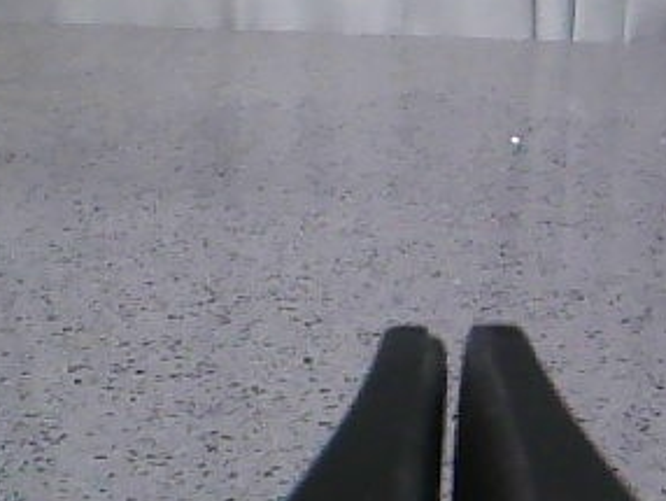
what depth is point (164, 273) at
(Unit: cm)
41.7 cm

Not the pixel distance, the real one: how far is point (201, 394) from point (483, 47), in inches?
16.3 in

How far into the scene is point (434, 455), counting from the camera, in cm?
9.4 cm

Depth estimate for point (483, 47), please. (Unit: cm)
70.1 cm

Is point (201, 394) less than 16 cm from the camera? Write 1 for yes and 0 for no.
0

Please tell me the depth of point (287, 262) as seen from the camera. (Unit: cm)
42.3 cm

